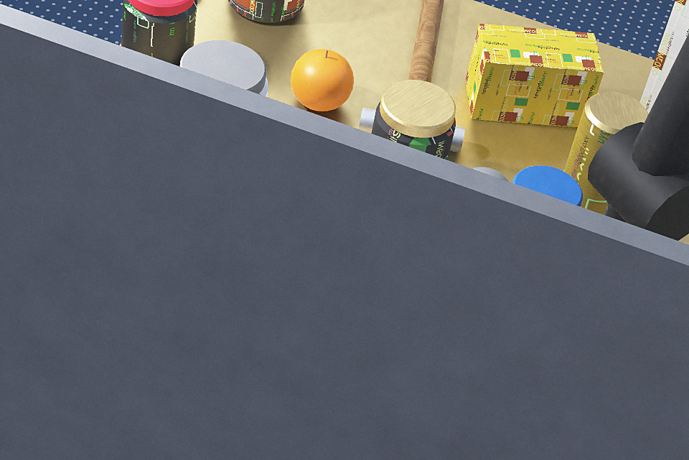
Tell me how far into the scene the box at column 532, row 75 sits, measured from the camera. 5 feet
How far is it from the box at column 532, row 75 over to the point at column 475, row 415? 2 feet
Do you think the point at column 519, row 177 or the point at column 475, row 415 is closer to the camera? the point at column 475, row 415
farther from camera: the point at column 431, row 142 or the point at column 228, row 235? the point at column 431, row 142
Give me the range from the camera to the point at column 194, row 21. 5 feet
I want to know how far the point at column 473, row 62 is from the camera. 5 feet
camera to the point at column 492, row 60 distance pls 5 feet
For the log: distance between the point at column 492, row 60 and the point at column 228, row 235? 2 feet
